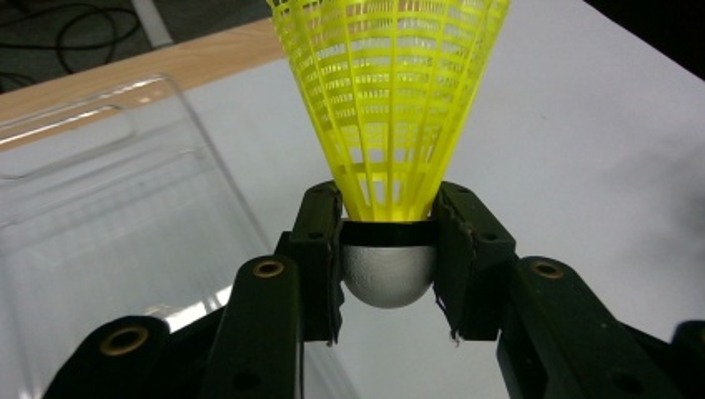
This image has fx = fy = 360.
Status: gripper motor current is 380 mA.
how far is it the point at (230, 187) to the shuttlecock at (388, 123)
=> 24.0 cm.
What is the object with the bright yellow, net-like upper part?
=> It is a shuttlecock.
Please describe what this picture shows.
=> A black two-fingered gripper holds a yellow shuttlecock with a rounded pale tip above a white surface, with a clear plastic container to the left.
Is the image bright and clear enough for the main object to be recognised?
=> Yes, the lighting and focus are sufficient for the main object to be seen clearly.
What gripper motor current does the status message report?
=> The reported gripper motor current is 380 mA.
